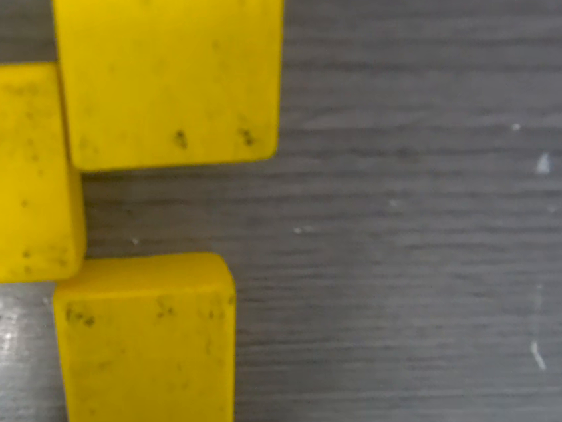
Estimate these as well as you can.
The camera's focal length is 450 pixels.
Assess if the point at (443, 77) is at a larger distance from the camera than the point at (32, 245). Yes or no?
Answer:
yes
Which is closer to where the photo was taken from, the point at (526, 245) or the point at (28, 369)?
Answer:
point at (28, 369)
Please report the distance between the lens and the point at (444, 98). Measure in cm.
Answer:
8.4
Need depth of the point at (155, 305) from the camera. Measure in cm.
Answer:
6.4
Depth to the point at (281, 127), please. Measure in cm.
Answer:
7.7
